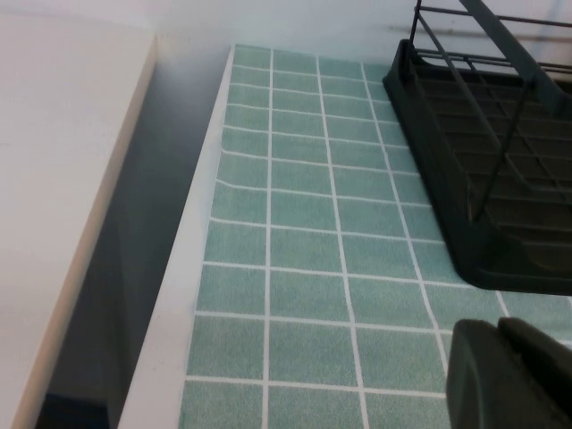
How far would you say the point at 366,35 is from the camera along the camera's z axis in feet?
1.95

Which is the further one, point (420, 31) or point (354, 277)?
point (420, 31)

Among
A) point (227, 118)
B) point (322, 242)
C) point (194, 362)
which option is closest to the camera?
point (194, 362)

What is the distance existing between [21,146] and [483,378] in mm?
406

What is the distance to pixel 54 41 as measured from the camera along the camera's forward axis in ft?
1.81

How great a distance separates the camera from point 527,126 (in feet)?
1.69

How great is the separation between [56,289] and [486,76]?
47.8 cm

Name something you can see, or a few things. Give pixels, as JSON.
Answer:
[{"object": "rack", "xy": [487, 161]}]

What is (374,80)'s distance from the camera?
0.58 m

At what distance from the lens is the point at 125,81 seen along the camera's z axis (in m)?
0.51

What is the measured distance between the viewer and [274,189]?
408mm

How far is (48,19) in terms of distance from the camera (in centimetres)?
59.1

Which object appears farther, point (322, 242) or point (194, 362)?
point (322, 242)

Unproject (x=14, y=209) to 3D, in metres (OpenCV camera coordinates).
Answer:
(-0.178, -0.007, 0.358)

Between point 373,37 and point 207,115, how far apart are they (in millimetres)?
212

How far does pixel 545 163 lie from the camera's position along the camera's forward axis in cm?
46.5

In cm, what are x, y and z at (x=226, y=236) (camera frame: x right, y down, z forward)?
(-4.1, 1.1, 35.8)

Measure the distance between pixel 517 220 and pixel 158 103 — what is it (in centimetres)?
43.8
